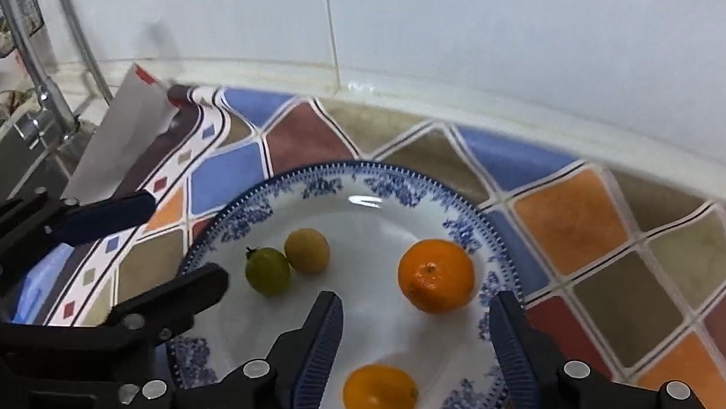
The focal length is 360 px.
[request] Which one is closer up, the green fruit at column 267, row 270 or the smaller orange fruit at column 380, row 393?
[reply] The smaller orange fruit.
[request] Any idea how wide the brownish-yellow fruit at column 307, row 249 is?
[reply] 2.8 cm.
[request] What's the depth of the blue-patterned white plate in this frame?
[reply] 25.8 cm.
